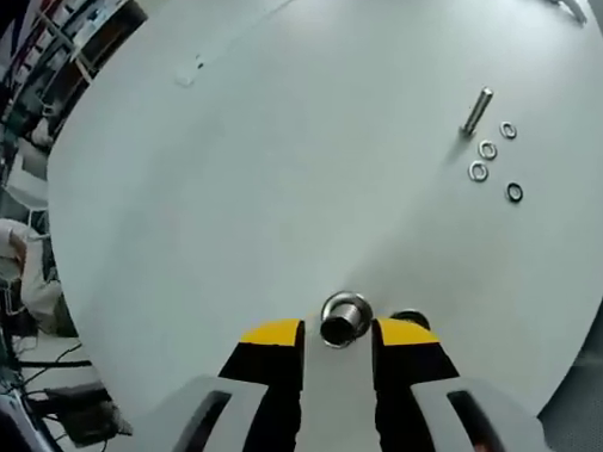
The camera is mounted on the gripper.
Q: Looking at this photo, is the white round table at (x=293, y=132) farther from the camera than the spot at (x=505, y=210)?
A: yes
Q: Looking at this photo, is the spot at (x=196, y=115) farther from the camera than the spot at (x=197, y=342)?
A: yes
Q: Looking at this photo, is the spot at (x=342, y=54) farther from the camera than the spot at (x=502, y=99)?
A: yes
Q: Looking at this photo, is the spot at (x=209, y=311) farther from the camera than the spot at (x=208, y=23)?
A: no
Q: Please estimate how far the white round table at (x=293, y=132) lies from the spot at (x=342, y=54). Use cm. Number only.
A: 12.0
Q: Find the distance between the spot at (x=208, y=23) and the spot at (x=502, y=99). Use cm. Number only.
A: 50.3
